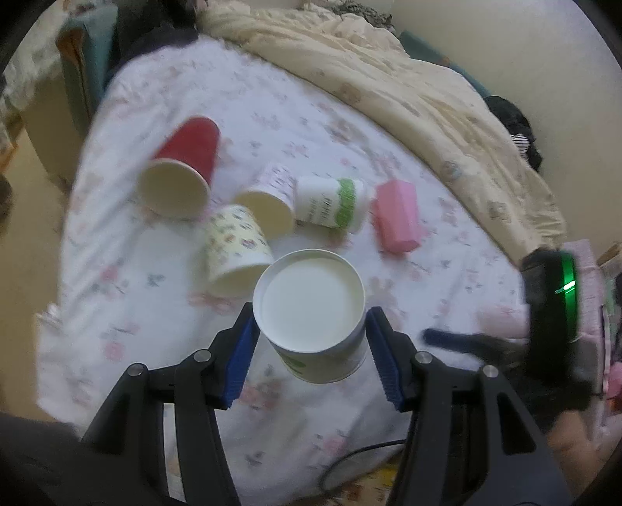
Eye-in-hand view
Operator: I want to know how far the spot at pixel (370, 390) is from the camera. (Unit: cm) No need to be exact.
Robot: Roughly 22 cm from the viewpoint.
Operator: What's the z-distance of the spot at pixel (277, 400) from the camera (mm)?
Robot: Somewhere near 192 mm.
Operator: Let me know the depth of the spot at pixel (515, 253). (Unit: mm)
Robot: Maybe 408 mm.
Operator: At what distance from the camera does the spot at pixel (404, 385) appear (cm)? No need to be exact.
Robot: Depth: 7 cm.
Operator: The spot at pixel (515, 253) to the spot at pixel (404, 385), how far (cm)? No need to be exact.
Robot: Close to 56 cm.
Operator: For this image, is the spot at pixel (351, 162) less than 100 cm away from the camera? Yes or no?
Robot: yes
